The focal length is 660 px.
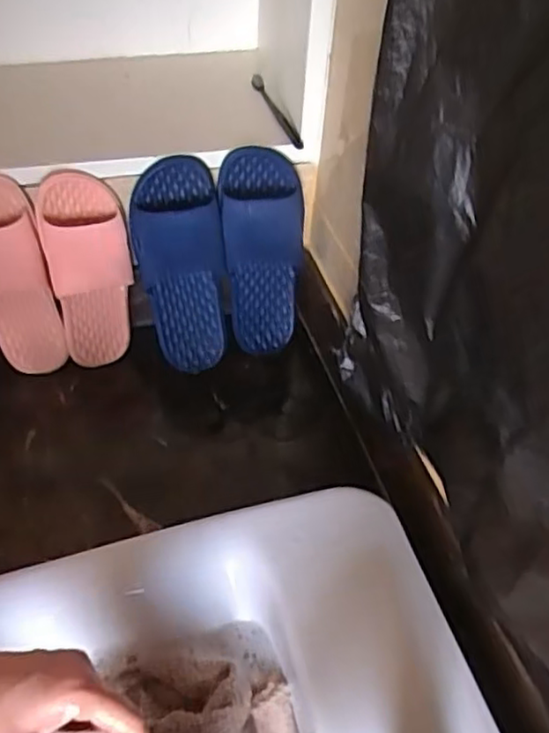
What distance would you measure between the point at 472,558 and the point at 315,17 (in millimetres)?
527

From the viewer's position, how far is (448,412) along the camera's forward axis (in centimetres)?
63.2

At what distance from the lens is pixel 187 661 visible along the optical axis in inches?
24.07

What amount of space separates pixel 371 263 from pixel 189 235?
0.29 metres

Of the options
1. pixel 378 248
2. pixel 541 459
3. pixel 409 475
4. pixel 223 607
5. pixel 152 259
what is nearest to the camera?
pixel 541 459

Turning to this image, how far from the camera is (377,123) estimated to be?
0.47 meters

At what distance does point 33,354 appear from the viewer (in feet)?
2.79

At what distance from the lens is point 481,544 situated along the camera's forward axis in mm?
547

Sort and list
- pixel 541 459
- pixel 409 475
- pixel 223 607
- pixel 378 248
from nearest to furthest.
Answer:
1. pixel 541 459
2. pixel 378 248
3. pixel 223 607
4. pixel 409 475

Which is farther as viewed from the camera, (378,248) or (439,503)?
(439,503)

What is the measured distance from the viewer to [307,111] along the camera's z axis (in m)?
0.74

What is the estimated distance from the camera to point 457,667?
56.7 cm

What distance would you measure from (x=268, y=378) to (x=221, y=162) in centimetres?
28.6

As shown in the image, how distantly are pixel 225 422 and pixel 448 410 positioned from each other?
0.32 m

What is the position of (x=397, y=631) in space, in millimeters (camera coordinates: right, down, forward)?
(108, 230, 594)

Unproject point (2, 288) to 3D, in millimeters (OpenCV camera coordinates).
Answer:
(-318, -91, 757)

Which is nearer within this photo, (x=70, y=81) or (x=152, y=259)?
(x=152, y=259)

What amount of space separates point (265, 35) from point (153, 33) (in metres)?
0.28

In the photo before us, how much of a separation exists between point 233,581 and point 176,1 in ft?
2.82

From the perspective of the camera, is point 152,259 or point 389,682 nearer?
point 389,682

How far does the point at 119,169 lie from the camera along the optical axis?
76.1 centimetres

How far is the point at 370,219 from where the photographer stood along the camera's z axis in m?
0.52

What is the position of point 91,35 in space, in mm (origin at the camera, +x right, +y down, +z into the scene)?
(-341, -615, 1177)
